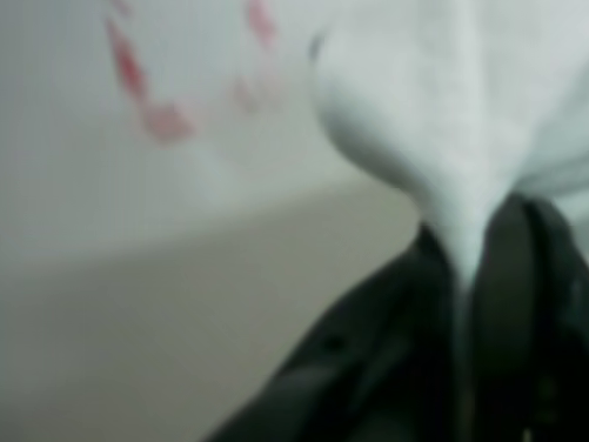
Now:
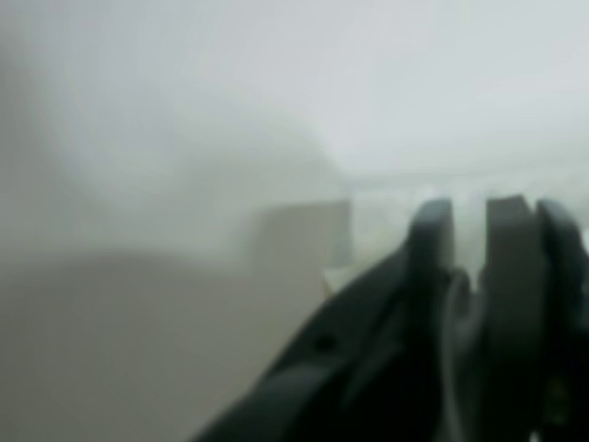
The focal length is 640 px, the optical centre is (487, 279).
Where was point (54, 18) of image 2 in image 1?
[309, 28]
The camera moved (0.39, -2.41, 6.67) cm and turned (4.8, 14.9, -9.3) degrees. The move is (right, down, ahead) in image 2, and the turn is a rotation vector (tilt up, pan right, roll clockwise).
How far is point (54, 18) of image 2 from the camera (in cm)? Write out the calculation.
Same point in image 1: (309, 28)
Lens distortion: small
With the camera's turn undone = (309, 28) rotated by (-4.8, -14.9, 9.3) degrees = (166, 24)
Disparity in x = 166 - 54 = 112 px
Pixels from centre = 166 - 487 = -321 px
Depth = (focal length · move right - pixels from centre · move ahead) / disparity = (640 · 0.39 - (-321) · 6.67) / 112 = (249.6 - (-2141.07)) / 112 = 2390.67 / 112 = 21.3 cm
